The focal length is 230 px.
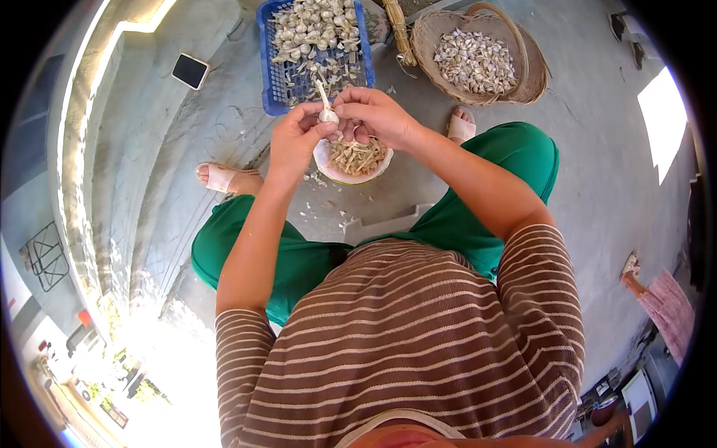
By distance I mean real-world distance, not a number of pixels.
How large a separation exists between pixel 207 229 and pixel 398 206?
0.67 meters

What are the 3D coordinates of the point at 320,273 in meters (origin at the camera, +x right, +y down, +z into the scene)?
(-0.072, 0.087, 0.496)

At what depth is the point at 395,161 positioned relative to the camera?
2.620ft

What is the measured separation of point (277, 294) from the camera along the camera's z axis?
1.340 ft

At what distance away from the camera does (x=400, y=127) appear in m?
0.27

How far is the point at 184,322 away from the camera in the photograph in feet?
5.29

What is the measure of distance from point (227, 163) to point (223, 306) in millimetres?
569

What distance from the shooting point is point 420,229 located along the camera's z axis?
1.584ft

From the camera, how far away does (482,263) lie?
0.39 meters

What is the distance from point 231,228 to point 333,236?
53.4cm

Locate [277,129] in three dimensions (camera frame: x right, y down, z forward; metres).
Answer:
(-0.099, -0.135, 0.266)

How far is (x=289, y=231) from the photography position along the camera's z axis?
61.2cm

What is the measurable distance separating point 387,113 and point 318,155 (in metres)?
0.35

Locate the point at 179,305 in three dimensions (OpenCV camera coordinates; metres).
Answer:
(-1.479, 0.605, 1.470)

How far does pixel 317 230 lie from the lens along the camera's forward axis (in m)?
0.91

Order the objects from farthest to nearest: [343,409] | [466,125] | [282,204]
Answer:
[466,125] → [282,204] → [343,409]

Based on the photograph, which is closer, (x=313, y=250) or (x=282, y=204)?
(x=282, y=204)

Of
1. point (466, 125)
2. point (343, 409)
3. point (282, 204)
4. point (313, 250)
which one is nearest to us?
point (343, 409)

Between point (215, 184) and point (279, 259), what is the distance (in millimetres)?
417

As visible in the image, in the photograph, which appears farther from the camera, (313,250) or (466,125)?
(466,125)

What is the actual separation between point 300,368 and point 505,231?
0.32 metres

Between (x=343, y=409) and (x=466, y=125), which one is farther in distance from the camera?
(x=466, y=125)

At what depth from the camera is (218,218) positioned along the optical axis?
0.40m
